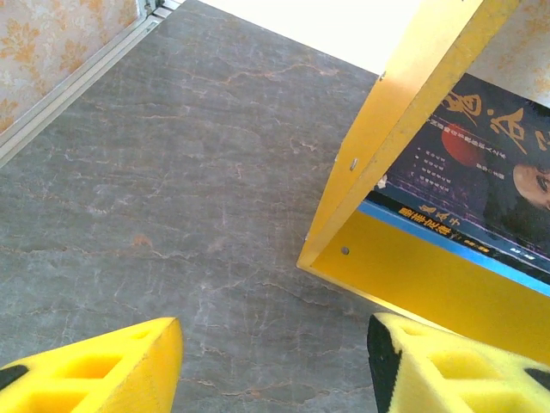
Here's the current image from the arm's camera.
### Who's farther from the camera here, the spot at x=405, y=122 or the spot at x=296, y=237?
the spot at x=296, y=237

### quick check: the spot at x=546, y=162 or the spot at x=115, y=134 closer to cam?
the spot at x=546, y=162

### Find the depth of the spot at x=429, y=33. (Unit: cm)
approximately 20.4 cm

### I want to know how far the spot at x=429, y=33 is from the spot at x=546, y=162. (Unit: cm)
approximately 14.6 cm

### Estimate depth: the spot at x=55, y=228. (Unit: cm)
approximately 33.3 cm

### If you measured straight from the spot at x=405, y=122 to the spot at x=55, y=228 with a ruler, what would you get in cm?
approximately 33.1 cm

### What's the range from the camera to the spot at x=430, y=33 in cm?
approximately 20.3 cm

